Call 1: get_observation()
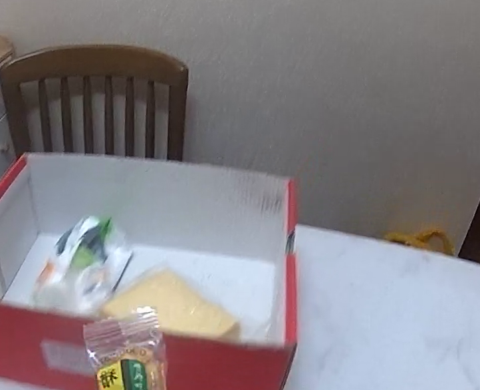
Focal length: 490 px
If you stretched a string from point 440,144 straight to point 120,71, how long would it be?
Roughly 84.1 centimetres
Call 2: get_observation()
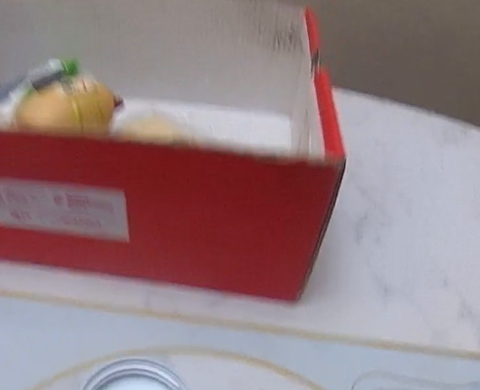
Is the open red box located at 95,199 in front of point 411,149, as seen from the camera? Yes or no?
Yes
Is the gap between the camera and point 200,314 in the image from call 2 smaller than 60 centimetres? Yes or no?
Yes
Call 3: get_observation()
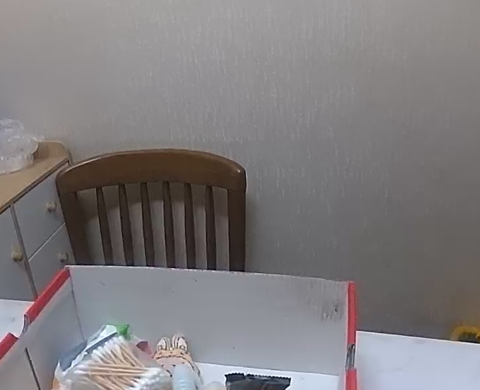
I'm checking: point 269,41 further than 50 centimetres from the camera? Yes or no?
Yes
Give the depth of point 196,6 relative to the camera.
Roughly 107.6 centimetres
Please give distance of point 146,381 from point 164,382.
Roughly 2.2 centimetres
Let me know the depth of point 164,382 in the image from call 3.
Roughly 37.9 centimetres
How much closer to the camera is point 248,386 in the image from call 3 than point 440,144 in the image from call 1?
90.5 centimetres
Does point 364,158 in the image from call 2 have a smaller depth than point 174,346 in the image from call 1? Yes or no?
No
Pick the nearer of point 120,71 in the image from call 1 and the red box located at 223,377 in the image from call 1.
The red box located at 223,377 in the image from call 1
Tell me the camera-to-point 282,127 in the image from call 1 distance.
Roughly 127.6 centimetres
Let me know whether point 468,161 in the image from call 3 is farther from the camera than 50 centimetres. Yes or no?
Yes
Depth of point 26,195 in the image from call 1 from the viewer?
Roughly 49.9 centimetres
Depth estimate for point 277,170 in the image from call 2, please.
Roughly 22.1 centimetres
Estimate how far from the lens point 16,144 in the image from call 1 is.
Roughly 118.1 centimetres
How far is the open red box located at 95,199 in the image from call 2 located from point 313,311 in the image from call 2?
Roughly 14.3 centimetres
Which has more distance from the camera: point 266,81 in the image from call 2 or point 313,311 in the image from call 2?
Point 266,81 in the image from call 2
